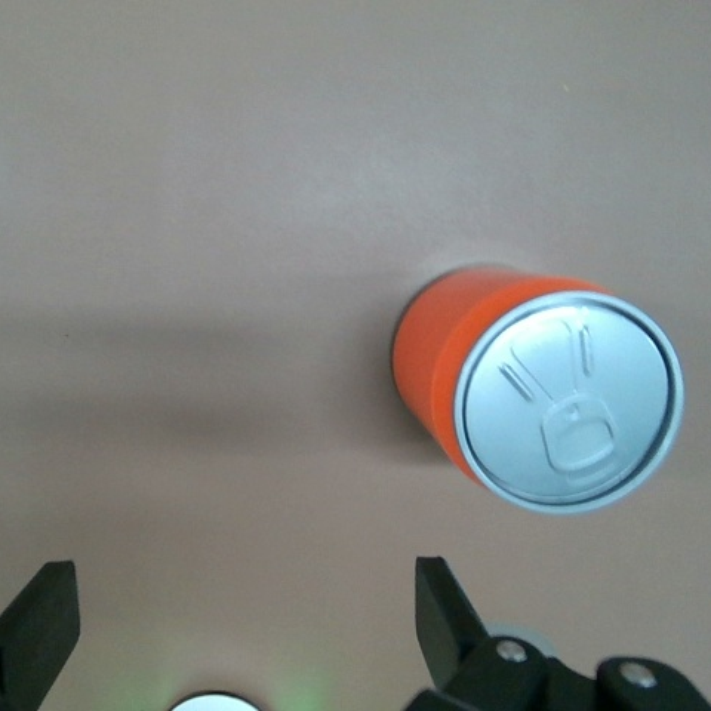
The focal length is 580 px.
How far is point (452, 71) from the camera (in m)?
0.555
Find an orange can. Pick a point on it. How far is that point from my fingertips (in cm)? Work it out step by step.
Where the fingertips would meet: at (247, 566), depth ~ 16.4 cm
Orange can: at (542, 381), depth ~ 40.8 cm
Ahead = object depth - fingertip depth = 40.8 - 16.4 = 24.4 cm
Right of the fingertips ~ 19.5 cm
Down from the fingertips ~ -4.3 cm
Straight-line distance = sqrt(ahead**2 + right**2 + down**2) = sqrt(24.4**2 + 19.5**2 + (-4.3)**2) = 31.5 cm
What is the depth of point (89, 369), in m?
0.620
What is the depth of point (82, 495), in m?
0.650
